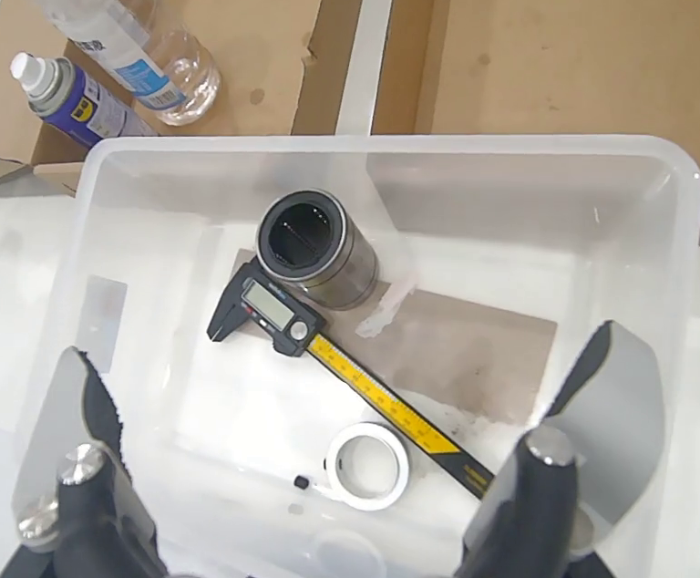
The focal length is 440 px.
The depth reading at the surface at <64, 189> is 383 mm.
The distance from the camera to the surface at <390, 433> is 244 mm.
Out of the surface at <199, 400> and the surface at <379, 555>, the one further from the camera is the surface at <199, 400>.
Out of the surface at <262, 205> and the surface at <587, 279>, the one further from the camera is the surface at <262, 205>.
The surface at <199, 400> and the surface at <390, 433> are 142 mm apart.
